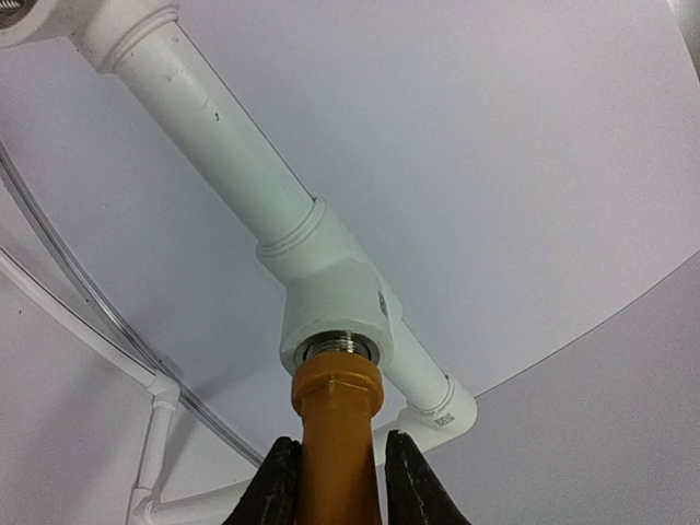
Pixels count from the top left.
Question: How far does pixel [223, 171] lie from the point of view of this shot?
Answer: The range from the camera to pixel [223, 171] is 12.4 cm.

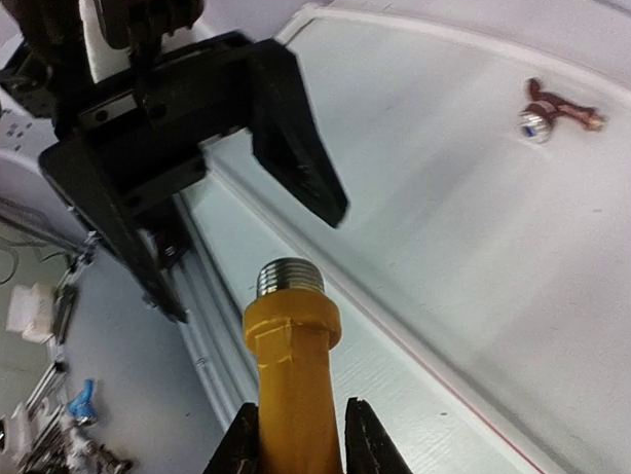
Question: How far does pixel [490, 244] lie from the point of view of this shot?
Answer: The range from the camera to pixel [490, 244] is 32.9 cm.

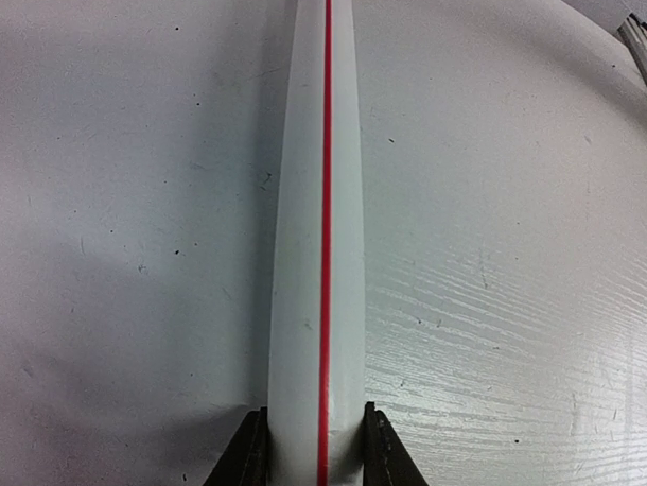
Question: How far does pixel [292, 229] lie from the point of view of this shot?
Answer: The range from the camera to pixel [292, 229] is 10.7 cm.

